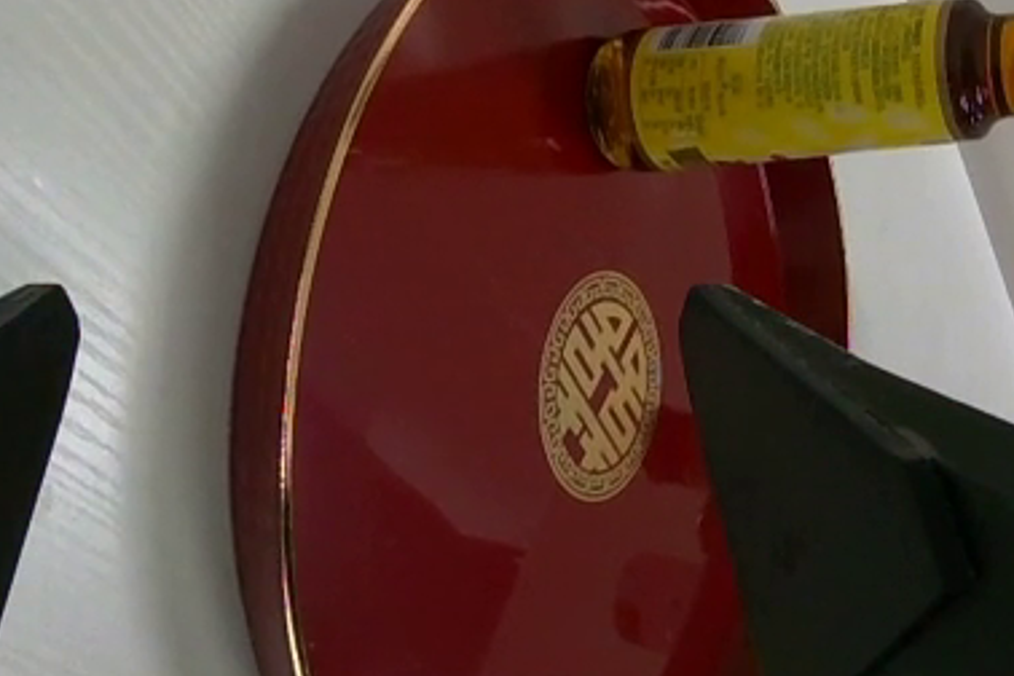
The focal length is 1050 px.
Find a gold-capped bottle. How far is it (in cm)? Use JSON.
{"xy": [763, 89], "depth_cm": 28.3}
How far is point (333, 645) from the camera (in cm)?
23.3
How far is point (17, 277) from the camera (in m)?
0.18
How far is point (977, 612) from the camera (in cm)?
7.2
